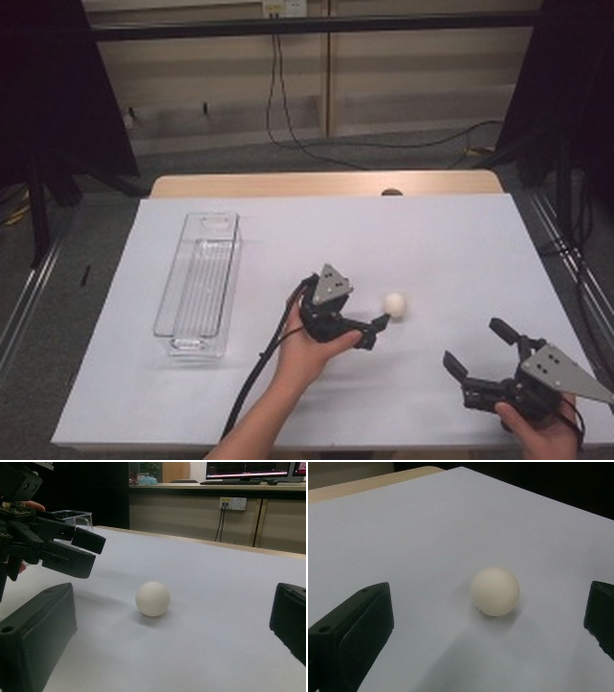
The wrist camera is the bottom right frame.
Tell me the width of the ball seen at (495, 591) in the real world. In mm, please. roughly 39 mm
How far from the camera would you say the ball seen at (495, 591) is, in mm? Estimated at 154 mm.
